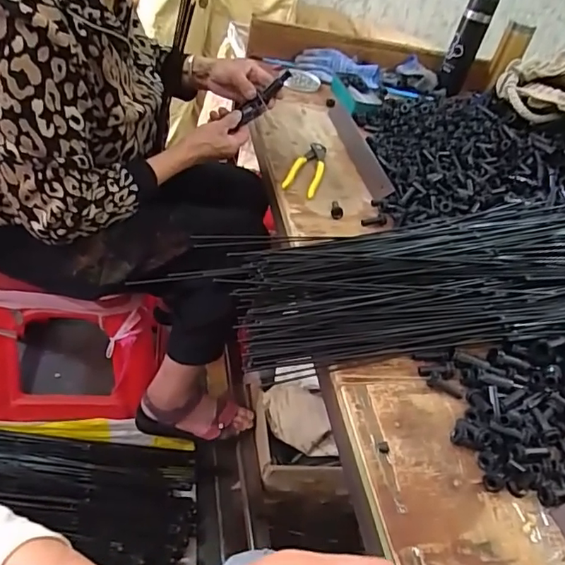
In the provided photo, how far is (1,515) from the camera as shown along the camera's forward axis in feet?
1.07

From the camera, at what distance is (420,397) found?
540 millimetres

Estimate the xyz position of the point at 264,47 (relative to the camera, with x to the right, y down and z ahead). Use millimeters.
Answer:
(-40, -526, 1144)

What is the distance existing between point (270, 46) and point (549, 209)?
0.69 meters

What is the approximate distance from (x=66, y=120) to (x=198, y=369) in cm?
52.9

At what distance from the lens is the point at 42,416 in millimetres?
1108

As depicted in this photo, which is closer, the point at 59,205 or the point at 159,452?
the point at 59,205

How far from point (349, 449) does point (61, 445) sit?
2.780 ft

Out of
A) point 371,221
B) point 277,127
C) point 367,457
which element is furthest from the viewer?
point 277,127

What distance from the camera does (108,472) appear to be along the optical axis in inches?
43.98

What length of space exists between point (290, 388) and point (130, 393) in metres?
0.36

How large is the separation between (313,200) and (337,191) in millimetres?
50

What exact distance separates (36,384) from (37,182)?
0.75m

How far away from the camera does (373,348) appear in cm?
57.7

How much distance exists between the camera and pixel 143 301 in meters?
0.99

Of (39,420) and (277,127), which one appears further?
(39,420)

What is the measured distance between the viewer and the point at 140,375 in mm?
1127

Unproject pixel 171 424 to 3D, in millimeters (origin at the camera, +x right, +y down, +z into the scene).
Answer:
(-224, 289, 1037)

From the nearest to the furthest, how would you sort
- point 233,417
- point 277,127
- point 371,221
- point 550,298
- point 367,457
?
point 367,457 → point 550,298 → point 371,221 → point 277,127 → point 233,417

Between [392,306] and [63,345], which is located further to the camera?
[63,345]

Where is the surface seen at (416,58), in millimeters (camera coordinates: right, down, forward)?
(306, -512, 1167)

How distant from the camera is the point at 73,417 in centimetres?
112.1

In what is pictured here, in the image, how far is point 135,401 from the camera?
115.1 cm
